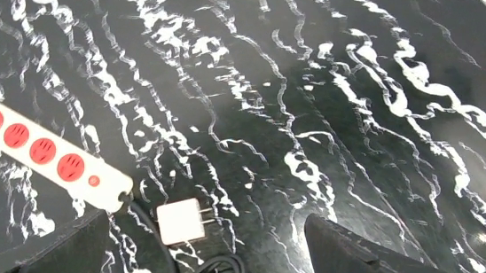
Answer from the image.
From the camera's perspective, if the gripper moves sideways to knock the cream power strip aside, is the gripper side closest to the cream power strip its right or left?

left

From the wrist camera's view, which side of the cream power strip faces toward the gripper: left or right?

right

